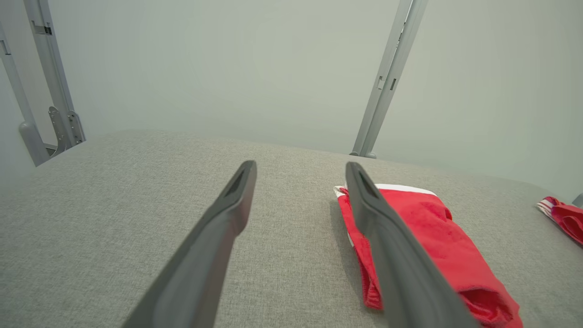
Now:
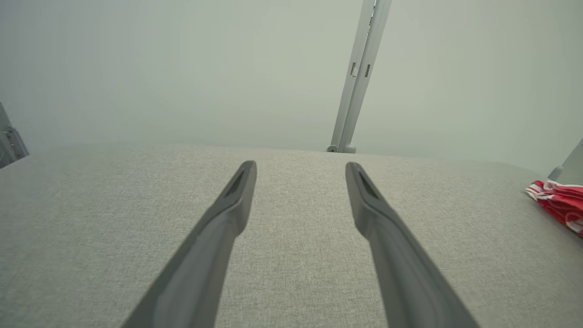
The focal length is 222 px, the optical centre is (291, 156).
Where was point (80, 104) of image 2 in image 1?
[134, 97]
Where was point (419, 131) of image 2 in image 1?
[440, 145]
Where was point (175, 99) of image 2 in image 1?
[216, 98]
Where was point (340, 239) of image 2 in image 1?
hidden
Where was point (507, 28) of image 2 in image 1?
[533, 51]
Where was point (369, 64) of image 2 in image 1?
[395, 78]
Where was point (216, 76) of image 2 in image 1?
[254, 80]
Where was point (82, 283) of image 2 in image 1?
[161, 229]
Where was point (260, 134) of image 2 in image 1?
[288, 136]
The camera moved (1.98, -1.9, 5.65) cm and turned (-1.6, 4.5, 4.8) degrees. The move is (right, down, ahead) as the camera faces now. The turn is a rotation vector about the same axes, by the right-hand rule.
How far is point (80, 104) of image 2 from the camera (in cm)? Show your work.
In image 1: (134, 97)
Lens distortion: too large to triangulate
Depth by eye ~ 60.2 cm
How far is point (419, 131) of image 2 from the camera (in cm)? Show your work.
In image 1: (440, 145)
Lens distortion: small
With the camera's turn undone = (440, 145) rotated by (1.6, -4.5, -4.8) degrees = (415, 128)
Disparity in x = 415 - 419 = -4 px, too small to triangulate
Depth by eye ~ 76.1 cm
